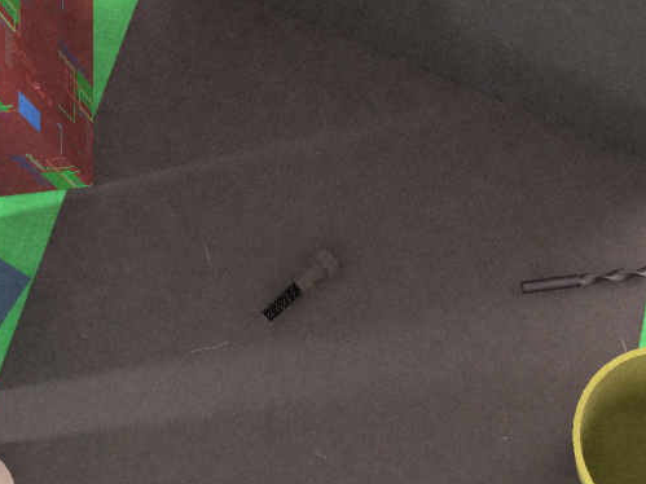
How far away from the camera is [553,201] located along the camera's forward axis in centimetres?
54.7

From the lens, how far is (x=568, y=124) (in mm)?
551

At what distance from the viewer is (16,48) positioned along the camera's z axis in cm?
50.0

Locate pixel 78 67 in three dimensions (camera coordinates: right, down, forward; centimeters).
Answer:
(-14.3, -10.3, 58.7)

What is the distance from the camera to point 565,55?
46.2 centimetres

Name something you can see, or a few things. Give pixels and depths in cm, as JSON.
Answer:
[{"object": "bolt", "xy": [304, 281], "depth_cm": 53.9}]

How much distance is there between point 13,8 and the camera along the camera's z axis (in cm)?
50.3

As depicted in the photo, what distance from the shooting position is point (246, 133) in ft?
1.927

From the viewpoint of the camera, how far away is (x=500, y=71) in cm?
52.4

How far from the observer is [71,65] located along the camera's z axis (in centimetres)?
57.7

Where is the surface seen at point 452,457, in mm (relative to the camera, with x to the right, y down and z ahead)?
(69, 115, 511)
